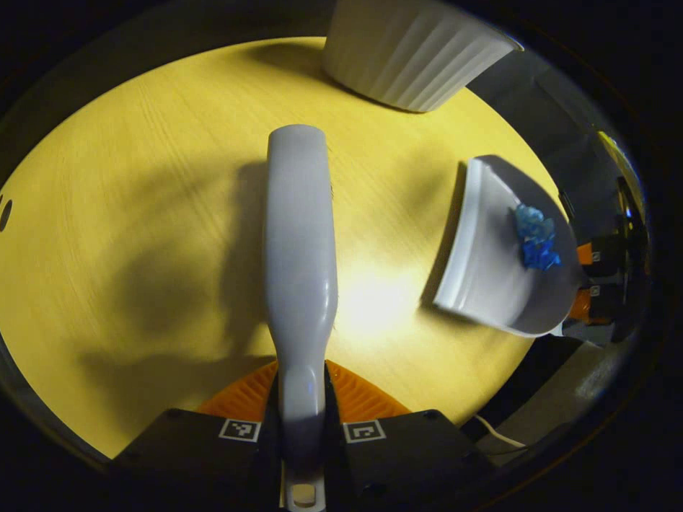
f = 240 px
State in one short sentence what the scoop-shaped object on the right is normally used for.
It is used to collect swept-up dirt and debris.

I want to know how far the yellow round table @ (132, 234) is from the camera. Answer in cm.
roughly 10.7 cm

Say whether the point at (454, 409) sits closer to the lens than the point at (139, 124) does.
nope

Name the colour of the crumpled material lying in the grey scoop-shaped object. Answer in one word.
Blue

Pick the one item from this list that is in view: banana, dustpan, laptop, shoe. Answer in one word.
Dustpan

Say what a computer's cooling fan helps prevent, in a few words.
Overheating of its components

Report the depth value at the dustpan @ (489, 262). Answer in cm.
roughly 20.1 cm

